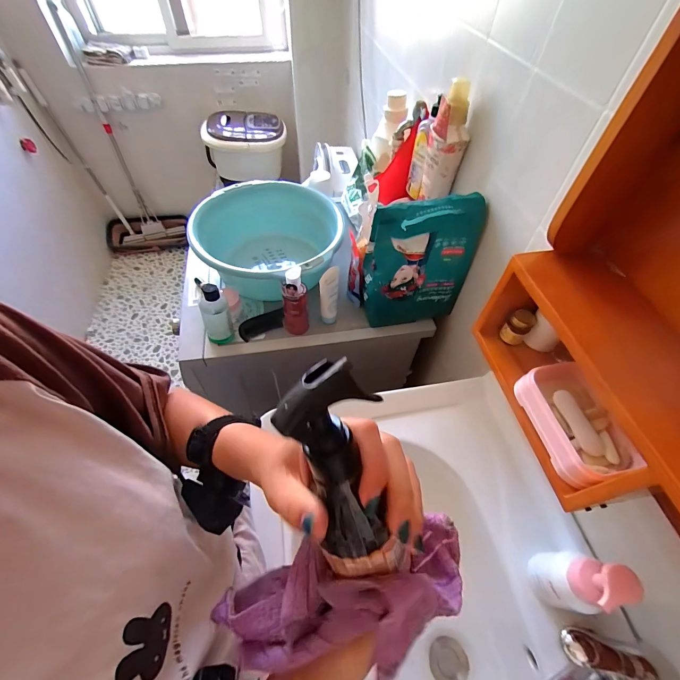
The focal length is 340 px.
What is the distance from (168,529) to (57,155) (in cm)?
198.5

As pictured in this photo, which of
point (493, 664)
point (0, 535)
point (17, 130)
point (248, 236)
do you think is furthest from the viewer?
point (17, 130)

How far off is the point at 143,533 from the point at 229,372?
21.28 inches

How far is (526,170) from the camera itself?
535 millimetres

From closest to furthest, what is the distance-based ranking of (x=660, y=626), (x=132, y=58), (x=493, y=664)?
(x=660, y=626) < (x=493, y=664) < (x=132, y=58)

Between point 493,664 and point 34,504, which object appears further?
point 493,664

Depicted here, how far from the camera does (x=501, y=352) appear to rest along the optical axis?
46.3cm

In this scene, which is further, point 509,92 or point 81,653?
point 509,92

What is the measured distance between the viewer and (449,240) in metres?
0.635

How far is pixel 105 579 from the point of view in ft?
0.669

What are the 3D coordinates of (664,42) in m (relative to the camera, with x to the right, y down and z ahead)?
(0.224, -0.205, 0.233)

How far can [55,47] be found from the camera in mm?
1323

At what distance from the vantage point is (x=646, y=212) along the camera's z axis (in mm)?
342

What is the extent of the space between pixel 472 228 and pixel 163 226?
184.6 centimetres

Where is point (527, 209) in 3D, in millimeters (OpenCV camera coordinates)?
(306, -213, 550)

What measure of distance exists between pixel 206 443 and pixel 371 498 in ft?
0.637

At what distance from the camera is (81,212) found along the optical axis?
173.2 cm

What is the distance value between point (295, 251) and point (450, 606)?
33.62 inches

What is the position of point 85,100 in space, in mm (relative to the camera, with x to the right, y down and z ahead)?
(-1089, -1023, 1442)

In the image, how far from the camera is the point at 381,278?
26.50 inches

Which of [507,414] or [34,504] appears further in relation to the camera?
[507,414]

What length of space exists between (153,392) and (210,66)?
174.6 cm

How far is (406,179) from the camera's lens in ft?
2.612
